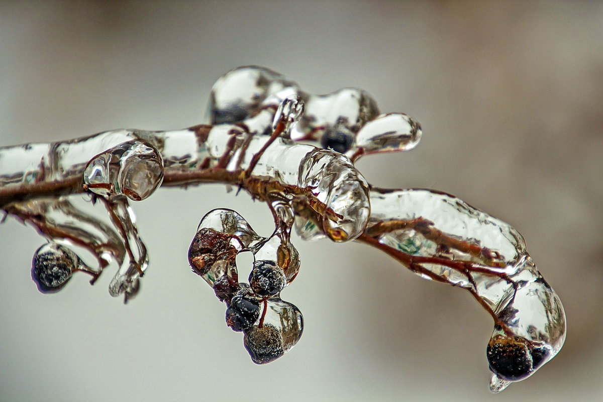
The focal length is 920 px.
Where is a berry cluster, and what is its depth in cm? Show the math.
Location: (252, 296)
Opposite edges: (211, 211), (283, 354)
Size in the image = √((283 − 211)² + (354 − 211)²) = 160 px
Actual size ≈ 2.7 cm
Distance = focal length × actual size / size in the image = 920 × 2.7 / 160 = 15.5 cm
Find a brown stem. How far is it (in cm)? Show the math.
Location: (432, 275)
Opposite edges: (361, 234), (512, 332)
Size in the image = √((512 − 361)² + (332 − 234)²) = 180 px
Actual size ≈ 3.3 cm
Distance = focal length × actual size / size in the image = 920 × 3.3 / 180 = 16.9 cm
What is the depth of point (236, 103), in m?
0.204
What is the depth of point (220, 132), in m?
0.173
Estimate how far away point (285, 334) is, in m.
0.151
